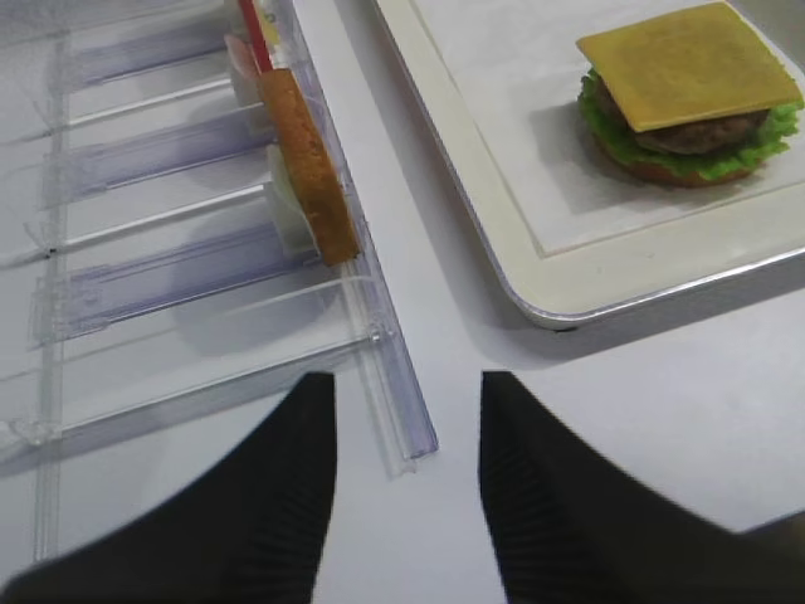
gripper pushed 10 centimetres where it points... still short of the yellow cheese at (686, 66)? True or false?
true
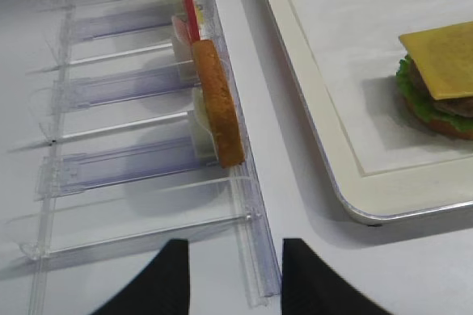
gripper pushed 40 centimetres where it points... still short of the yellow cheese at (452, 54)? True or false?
false
